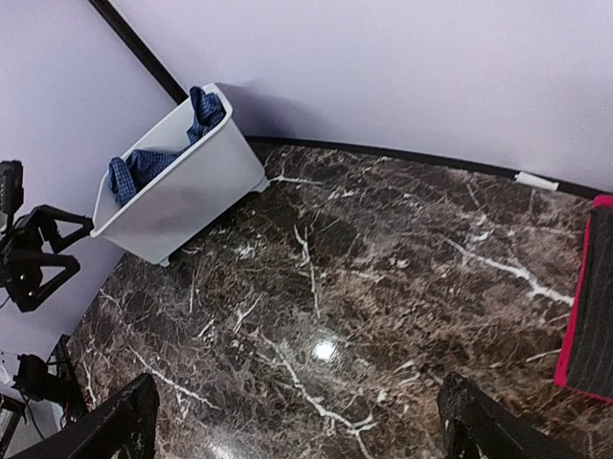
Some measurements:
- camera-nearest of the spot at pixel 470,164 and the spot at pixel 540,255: The spot at pixel 540,255.
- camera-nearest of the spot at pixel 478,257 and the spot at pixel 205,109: The spot at pixel 478,257.
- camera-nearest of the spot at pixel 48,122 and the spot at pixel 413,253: The spot at pixel 413,253.
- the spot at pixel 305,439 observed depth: 32.2 cm.
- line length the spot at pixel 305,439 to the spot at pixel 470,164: 43.8 cm.
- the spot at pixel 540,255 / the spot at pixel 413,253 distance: 16.2 cm.
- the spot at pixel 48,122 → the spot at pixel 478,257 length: 88.7 cm.
